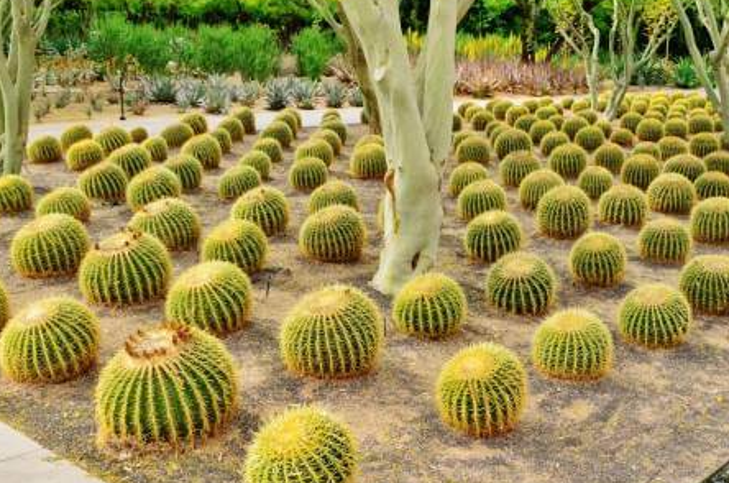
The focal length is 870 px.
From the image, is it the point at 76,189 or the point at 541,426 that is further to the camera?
the point at 76,189

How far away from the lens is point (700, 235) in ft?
29.0

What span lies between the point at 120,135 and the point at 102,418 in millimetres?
8678

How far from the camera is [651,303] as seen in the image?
608 centimetres

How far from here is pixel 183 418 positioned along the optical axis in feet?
15.4

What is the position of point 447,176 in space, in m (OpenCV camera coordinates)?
(1.10, -0.86, 11.36)

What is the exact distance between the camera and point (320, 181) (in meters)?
10.8

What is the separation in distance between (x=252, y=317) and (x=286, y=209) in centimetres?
247

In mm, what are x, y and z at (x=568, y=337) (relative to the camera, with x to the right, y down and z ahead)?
(1308, 614, 5498)

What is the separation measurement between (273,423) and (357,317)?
4.61ft

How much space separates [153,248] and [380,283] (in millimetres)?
1844

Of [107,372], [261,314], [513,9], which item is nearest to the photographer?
[107,372]

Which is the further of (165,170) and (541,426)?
(165,170)

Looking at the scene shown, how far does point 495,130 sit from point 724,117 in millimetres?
4396

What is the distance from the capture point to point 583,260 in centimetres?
736

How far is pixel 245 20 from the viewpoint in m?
35.6

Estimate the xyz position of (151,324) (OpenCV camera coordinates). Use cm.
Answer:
(-156, 61, 645)

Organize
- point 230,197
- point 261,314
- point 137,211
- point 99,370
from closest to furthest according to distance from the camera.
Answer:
1. point 99,370
2. point 261,314
3. point 137,211
4. point 230,197

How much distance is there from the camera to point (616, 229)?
30.5 ft

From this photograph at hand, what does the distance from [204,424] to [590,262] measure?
153 inches

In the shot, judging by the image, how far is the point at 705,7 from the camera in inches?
419

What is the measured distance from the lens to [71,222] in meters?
7.70

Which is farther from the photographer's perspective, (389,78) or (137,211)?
(137,211)
